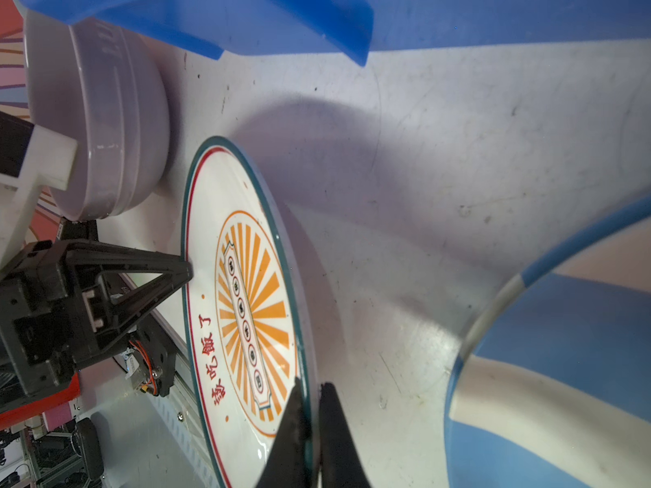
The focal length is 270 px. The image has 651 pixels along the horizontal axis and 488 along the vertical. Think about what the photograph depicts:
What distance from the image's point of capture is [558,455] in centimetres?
10.1

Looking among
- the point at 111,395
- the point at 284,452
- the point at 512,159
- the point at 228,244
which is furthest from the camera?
the point at 111,395

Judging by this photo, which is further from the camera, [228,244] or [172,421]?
[172,421]

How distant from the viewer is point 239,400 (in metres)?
0.19

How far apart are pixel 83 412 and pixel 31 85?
68.5 centimetres

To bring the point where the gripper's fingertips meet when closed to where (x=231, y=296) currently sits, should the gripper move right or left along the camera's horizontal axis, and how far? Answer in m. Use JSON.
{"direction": "left", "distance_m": 0.058}

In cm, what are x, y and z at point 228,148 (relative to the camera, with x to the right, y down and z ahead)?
(-4.3, -3.9, 11.7)

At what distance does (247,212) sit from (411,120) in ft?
0.28

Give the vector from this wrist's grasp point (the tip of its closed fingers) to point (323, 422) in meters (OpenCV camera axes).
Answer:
(0.004, -0.005, -0.021)

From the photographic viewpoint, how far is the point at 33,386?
0.476ft

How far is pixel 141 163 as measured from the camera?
19.2 centimetres

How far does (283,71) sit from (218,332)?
0.565 feet

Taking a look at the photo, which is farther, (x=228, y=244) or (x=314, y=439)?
(x=228, y=244)

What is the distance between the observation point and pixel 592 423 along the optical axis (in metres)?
0.10

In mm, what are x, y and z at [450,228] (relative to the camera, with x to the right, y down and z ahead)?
(50, -6, 112)

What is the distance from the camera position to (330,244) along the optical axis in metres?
0.15

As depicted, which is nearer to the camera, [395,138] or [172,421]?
[395,138]

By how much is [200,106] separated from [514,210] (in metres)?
0.21

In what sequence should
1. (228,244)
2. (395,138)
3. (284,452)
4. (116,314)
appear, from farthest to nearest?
(116,314) → (228,244) → (395,138) → (284,452)

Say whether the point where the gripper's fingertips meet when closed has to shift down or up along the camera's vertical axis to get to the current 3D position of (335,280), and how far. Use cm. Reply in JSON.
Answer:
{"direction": "up", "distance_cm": 3.1}

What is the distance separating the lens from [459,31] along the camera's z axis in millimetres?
95

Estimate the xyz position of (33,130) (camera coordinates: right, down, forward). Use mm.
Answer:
(-166, -60, 147)

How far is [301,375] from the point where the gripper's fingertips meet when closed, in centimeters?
2.3

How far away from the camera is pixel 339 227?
0.468 feet

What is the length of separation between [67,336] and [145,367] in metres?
0.17

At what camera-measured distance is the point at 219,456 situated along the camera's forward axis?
192mm

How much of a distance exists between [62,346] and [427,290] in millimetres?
217
